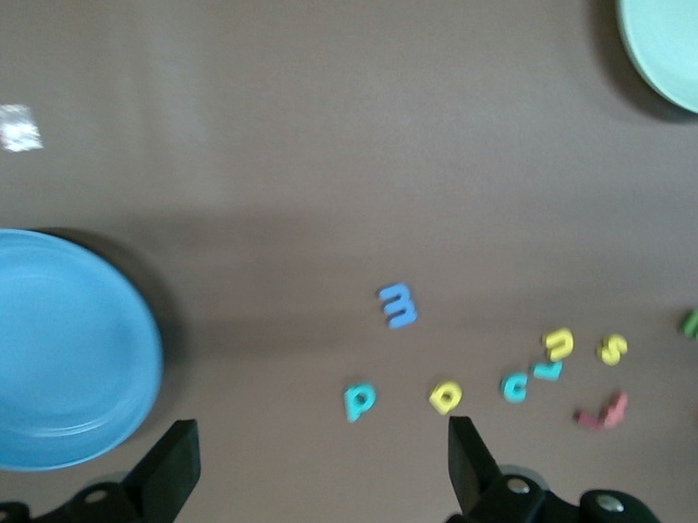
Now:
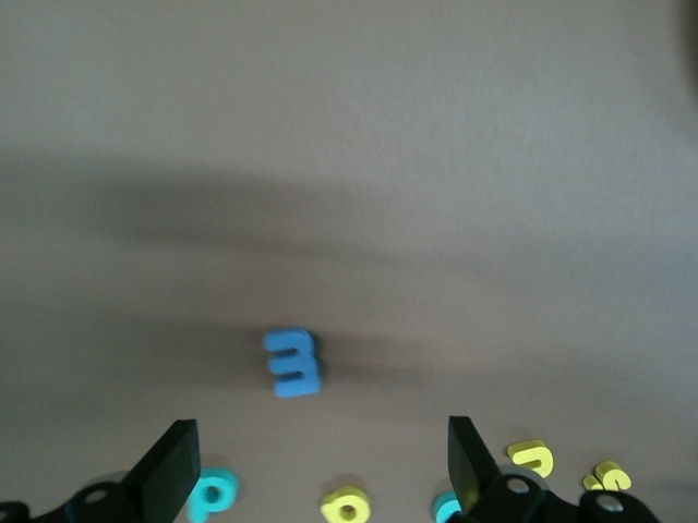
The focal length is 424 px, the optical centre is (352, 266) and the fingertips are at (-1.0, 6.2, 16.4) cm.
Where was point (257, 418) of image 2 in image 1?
[380, 345]
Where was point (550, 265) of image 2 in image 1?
[546, 214]
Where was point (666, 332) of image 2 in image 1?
[631, 242]
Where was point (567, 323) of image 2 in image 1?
[564, 248]
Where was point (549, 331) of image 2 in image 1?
[553, 256]
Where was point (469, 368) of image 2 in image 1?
[507, 290]
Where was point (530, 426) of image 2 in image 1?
[554, 319]
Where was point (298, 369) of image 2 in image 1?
[402, 308]
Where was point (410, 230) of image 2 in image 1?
[455, 209]
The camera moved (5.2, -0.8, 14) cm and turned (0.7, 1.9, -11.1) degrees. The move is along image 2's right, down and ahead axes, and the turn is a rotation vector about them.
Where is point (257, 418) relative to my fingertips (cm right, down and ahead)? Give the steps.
In image 1: (380, 345)
Lens distortion: small
With the camera's turn undone = (380, 345) rotated by (-0.7, -1.9, 11.1) degrees = (350, 353)
Disparity in x = 350 - 257 = 93 px
Pixels from centre = 350 - 352 = -2 px
Depth = (focal length * move right - pixels from centre * move ahead) / disparity = (424 * 5.2 - (-2) * 14) / 93 = (2204.8 - (-28)) / 93 = 2232.8 / 93 = 24.0 cm
Right of the camera = (x - centre x) * depth / focal length = (257 - 352) * 24.0 / 424 = -5.4 cm
Down from the camera = (y - centre y) * depth / focal length = (418 - 266) * 24.0 / 424 = 8.6 cm
Offset = (right, down, depth) - fingertips = (-5.4, 8.6, 24.0) - (-1.0, 6.2, 16.4) = (-4.4, 2.4, 7.6) cm
Between the fingers? no
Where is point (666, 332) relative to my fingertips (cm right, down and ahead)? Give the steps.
In image 1: (631, 242)
Lens distortion: small
With the camera's turn undone = (631, 242) rotated by (-0.7, -1.9, 11.1) degrees = (610, 299)
Disparity in x = 610 - 666 = -56 px
Pixels from centre = 610 - 352 = 258 px
Depth = (focal length * move right - pixels from centre * move ahead) / disparity = (424 * 5.2 - 258 * 14) / (-56) = (2204.8 - 3612) / (-56) = -1407.2 / (-56) = 25.1 cm
Right of the camera ~ 18.8 cm
Down from the camera ~ 4.0 cm
Offset = (right, down, depth) - fingertips = (18.8, 4.0, 25.1) - (-1.0, 6.2, 16.4) = (19.8, -2.2, 8.7) cm
Between the fingers? no
